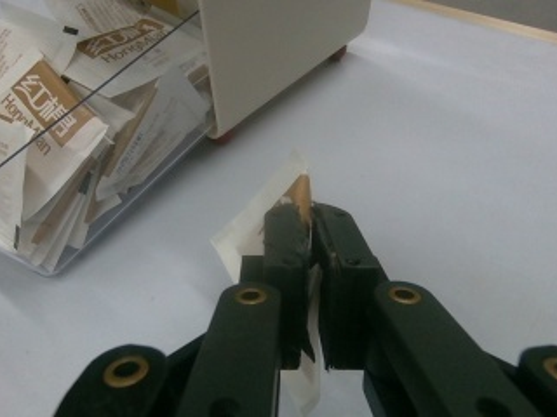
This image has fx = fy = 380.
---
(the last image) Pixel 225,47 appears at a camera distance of 17 centimetres.
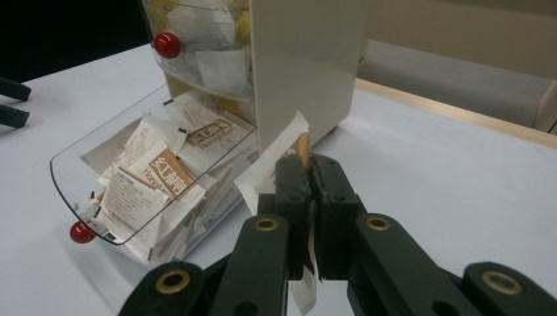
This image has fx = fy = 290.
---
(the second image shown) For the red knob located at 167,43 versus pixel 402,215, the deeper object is pixel 402,215.
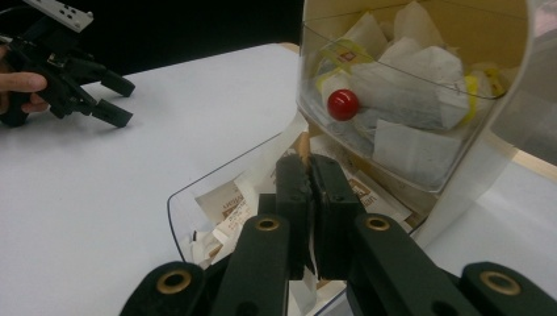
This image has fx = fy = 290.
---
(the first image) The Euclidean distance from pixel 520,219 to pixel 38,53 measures 24 centimetres.
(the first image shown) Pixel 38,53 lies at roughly 17 centimetres from the camera.
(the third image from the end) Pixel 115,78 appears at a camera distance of 17 centimetres.
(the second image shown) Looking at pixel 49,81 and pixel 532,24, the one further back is pixel 532,24.
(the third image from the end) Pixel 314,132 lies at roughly 23 centimetres from the camera.
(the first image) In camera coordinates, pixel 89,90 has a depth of 17 centimetres.
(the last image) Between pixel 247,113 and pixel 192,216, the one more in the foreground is pixel 192,216.
